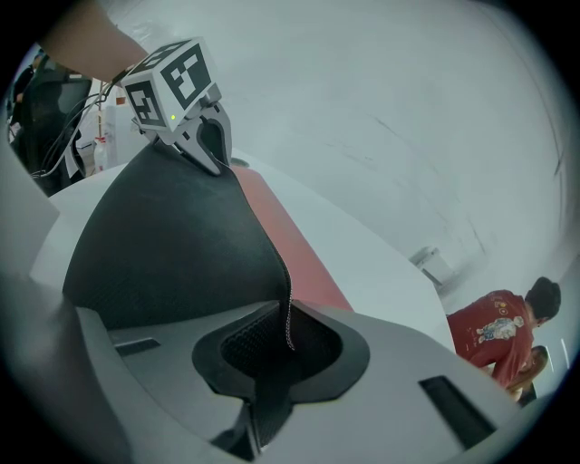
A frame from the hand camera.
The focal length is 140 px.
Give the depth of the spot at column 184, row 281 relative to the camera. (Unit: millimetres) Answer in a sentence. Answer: The depth of the spot at column 184, row 281 is 104 mm.
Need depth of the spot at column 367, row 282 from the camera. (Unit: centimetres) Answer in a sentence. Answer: In camera coordinates, the spot at column 367, row 282 has a depth of 22.0 cm.
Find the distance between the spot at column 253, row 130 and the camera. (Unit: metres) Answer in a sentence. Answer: The z-distance from the camera to the spot at column 253, row 130 is 0.461 m.
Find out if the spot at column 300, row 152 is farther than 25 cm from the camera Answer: yes
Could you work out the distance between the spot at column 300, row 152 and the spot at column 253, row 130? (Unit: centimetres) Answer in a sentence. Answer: The segment joining the spot at column 300, row 152 and the spot at column 253, row 130 has a length of 21.3 cm.
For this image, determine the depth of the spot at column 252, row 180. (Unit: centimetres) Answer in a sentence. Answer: Seen from the camera, the spot at column 252, row 180 lies at a depth of 29.2 cm.
